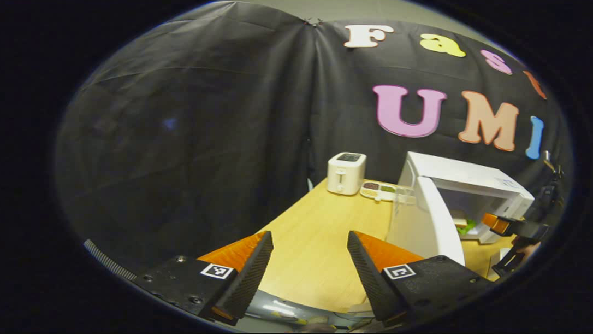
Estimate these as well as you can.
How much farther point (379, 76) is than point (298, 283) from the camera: 34.5 cm.
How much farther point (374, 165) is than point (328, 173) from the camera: 11.3 cm.
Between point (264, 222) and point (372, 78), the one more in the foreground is point (372, 78).
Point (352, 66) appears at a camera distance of 68.2 cm.
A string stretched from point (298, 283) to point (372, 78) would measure 89.8 cm.
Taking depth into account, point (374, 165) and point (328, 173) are 28.0 cm apart.
